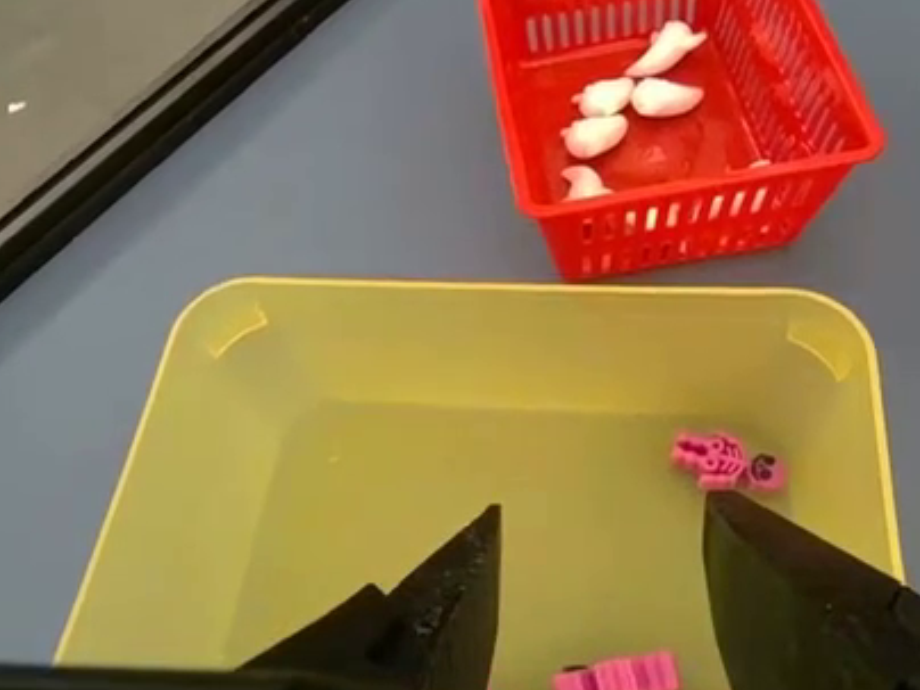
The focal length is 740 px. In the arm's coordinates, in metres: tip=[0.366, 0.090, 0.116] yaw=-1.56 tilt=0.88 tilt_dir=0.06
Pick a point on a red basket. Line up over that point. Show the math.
Red basket: pixel (704, 201)
Going straight down, the gripper lands at: (578, 667)
Offset right in the image ≈ 0.044 m
Offset up in the image ≈ 0.132 m
Image right, in the arm's axes = (cos(yaw), sin(yaw)) = (cos(-1.56), sin(-1.56)) = (0.011, -1.000)
Image up, in the arm's axes = (-sin(yaw), cos(yaw)) = (1.000, 0.011)
Move = offset right × image right + offset up × image up = 0.044 × (0.011, -1.000) + 0.132 × (1.000, 0.011) = (0.132, -0.043) m
Target = tip + move = (0.366, 0.090) + (0.132, -0.043) = (0.498, 0.047) m
Length of the move = √(0.132² + (-0.043)²) = 0.139 m
Lined up before the move (within 0.02 m)? 0.139 ≥ 0.02, so no
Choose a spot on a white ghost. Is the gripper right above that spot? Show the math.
White ghost: pixel (593, 133)
Going straight down, the gripper lands at: (578, 667)
Offset right in the image ≈ 0.013 m
Offset up in the image ≈ 0.198 m
Image right, in the arm's axes = (cos(yaw), sin(yaw)) = (cos(-1.56), sin(-1.56)) = (0.011, -1.000)
Image up, in the arm's axes = (-sin(yaw), cos(yaw)) = (1.000, 0.011)
Move = offset right × image right + offset up × image up = 0.013 × (0.011, -1.000) + 0.198 × (1.000, 0.011) = (0.198, -0.011) m
Target = tip + move = (0.366, 0.090) + (0.198, -0.011) = (0.564, 0.079) m
Length of the move = √(0.198² + (-0.011)²) = 0.198 m
Lined up (within 0.02 m)? 0.198 ≥ 0.02, so no
